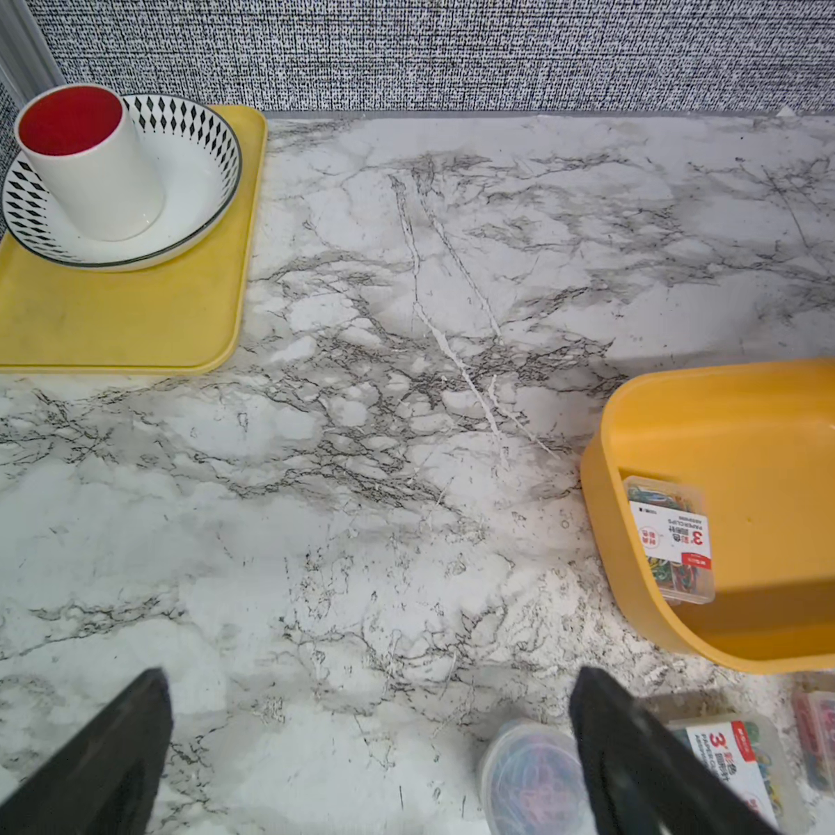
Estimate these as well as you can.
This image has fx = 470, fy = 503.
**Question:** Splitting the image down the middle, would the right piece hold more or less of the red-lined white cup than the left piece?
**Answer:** less

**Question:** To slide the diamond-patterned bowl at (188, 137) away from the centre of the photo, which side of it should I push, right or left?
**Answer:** right

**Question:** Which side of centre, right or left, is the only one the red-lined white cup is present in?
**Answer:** left

